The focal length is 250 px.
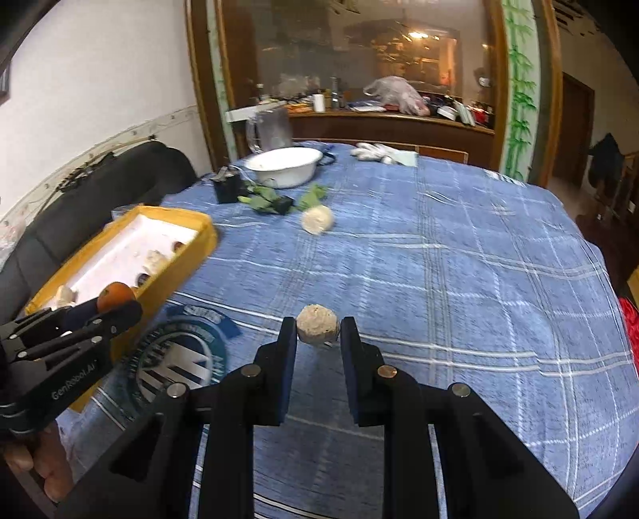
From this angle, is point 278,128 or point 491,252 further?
point 278,128

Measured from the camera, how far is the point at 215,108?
3.841 feet

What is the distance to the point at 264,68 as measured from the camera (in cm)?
100.7

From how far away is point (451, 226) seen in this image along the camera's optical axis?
322mm

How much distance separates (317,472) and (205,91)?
63.03 inches

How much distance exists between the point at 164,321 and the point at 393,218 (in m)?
0.331

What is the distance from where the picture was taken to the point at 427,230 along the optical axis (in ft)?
1.042

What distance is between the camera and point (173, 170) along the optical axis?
107.4cm

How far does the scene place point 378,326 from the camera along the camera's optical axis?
0.212 metres

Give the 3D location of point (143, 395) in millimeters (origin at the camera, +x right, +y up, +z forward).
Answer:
(-161, -122, 162)

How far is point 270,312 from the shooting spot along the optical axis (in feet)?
0.775

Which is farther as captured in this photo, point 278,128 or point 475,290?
point 278,128

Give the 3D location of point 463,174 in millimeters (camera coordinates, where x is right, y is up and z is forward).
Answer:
(329, 200, 456)

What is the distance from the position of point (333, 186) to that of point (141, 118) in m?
1.348

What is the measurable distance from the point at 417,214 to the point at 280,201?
0.213 meters

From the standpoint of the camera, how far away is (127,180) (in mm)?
856

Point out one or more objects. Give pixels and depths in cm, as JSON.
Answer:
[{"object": "blue checked cloth", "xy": [459, 260], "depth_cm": 26.6}, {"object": "tray", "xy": [176, 214], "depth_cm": 35.0}]

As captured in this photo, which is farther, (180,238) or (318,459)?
(180,238)
